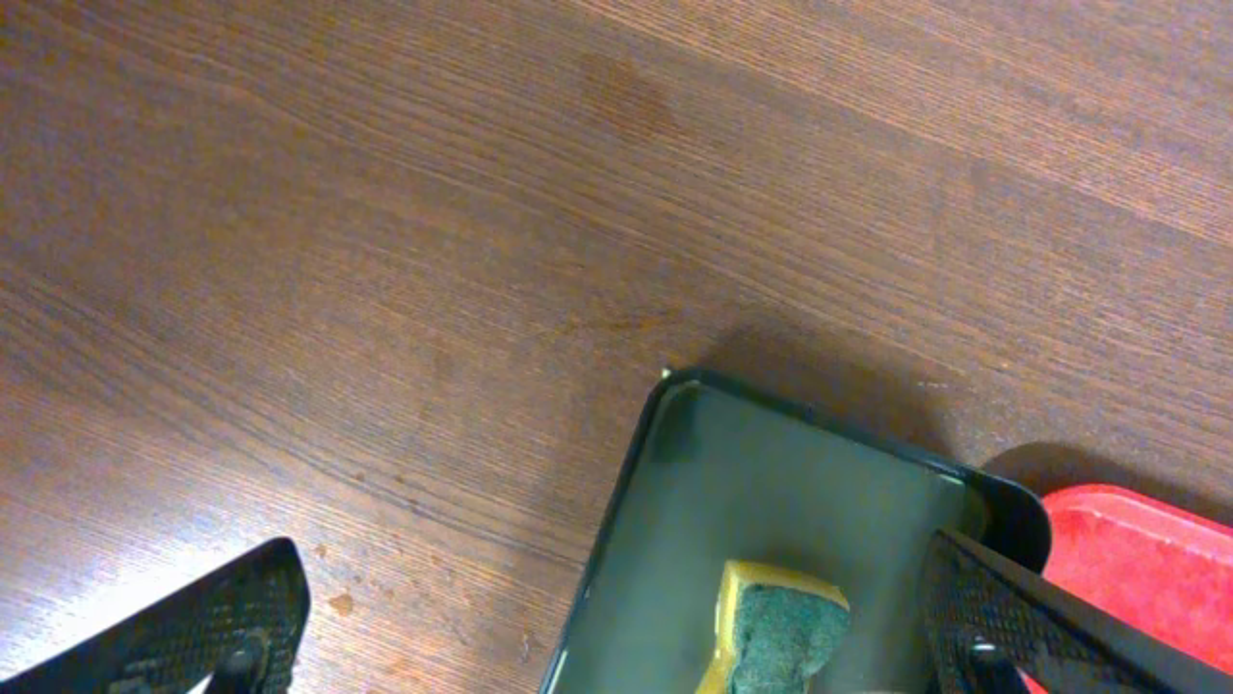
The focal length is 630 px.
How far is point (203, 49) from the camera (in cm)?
32.0
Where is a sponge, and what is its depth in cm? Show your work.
Pixel: (781, 610)
Opposite edges: (715, 625), (832, 650)
Size in the image = √((832 - 715)² + (650 - 625)²) = 120 px
Actual size ≈ 5.3 cm
Distance from the camera = focal length · actual size / size in the image = 630 · 5.3 / 120 = 27.8 cm
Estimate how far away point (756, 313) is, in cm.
31.5
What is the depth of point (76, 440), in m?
0.317
